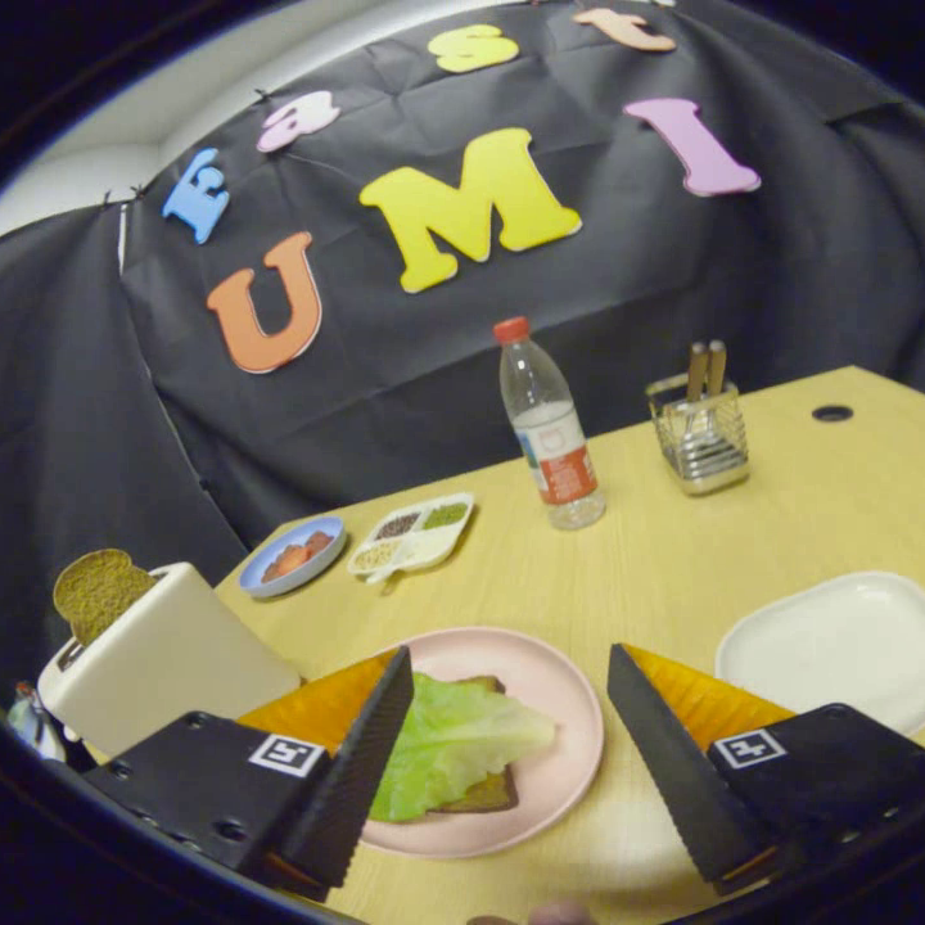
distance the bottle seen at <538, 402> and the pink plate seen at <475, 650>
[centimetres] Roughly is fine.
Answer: 25 centimetres
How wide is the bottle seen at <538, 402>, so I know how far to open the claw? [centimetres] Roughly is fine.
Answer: 6 centimetres
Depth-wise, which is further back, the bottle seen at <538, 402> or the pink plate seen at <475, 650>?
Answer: the bottle
